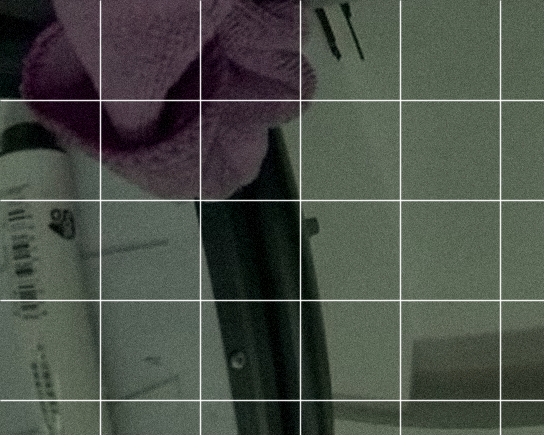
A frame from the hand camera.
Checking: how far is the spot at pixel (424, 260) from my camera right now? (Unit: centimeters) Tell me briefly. Approximately 84.4 cm.
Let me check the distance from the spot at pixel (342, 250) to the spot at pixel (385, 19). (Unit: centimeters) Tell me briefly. Somewhere around 63.5 cm.
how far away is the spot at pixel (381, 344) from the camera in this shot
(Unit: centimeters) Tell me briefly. 86.0 cm or so.
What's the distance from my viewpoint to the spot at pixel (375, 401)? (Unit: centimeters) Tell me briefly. Looks like 84.7 cm.
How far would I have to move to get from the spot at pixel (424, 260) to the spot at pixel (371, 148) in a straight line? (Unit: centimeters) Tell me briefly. About 31.9 cm.
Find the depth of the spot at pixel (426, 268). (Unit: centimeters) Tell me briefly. Around 84.1 cm.
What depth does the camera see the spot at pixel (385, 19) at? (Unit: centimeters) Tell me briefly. 79.2 cm from the camera.
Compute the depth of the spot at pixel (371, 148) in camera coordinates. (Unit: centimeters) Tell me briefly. Somewhere near 85.2 cm.
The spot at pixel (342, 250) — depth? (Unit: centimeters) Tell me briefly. About 89.5 cm from the camera.
